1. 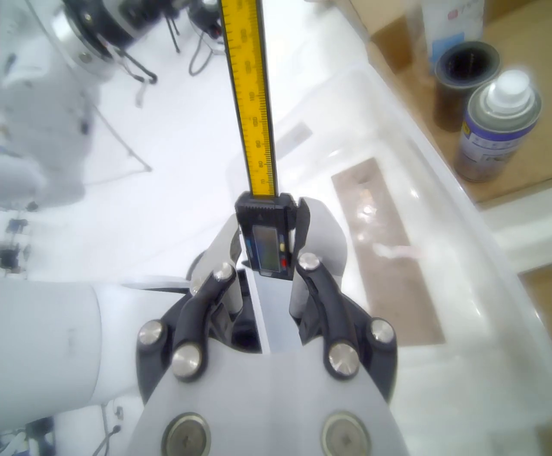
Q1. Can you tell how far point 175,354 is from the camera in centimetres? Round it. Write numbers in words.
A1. six centimetres

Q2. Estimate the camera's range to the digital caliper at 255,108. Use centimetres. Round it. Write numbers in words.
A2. nine centimetres

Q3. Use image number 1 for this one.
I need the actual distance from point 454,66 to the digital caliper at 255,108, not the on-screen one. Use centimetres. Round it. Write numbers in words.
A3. twenty-one centimetres

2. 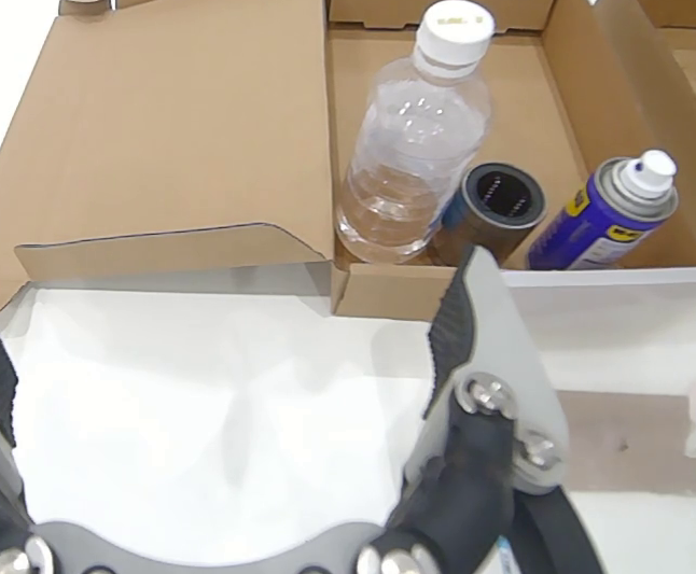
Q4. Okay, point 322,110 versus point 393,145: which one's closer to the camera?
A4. point 393,145

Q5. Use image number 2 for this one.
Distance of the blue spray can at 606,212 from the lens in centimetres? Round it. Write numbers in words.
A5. thirty-two centimetres

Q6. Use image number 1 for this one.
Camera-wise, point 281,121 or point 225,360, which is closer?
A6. point 225,360

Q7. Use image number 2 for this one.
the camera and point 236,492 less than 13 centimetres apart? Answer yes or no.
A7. no

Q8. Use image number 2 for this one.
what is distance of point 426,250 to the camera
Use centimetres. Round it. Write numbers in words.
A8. thirty-nine centimetres

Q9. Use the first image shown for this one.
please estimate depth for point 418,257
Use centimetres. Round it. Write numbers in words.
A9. twenty-one centimetres

